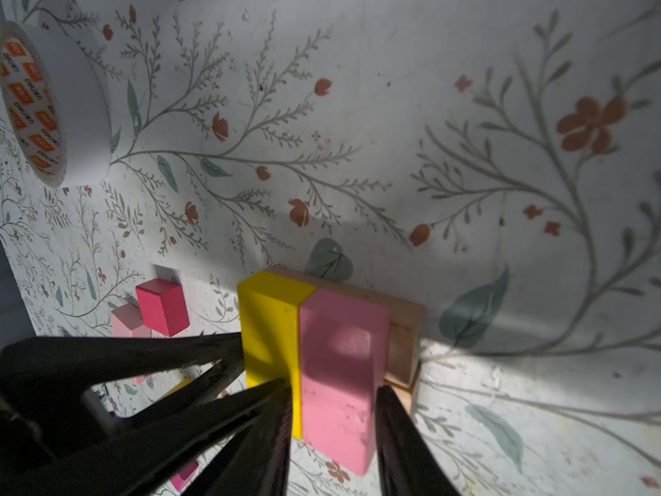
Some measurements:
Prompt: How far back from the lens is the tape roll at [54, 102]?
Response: Roughly 158 millimetres from the viewpoint.

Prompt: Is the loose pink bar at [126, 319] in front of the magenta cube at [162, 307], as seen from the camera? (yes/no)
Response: no

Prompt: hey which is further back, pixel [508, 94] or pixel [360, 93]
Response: Pixel [360, 93] is further away.

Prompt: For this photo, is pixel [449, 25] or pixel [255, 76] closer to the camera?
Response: The nearer one is pixel [449, 25].

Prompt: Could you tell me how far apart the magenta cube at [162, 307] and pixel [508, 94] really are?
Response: approx 202 millimetres

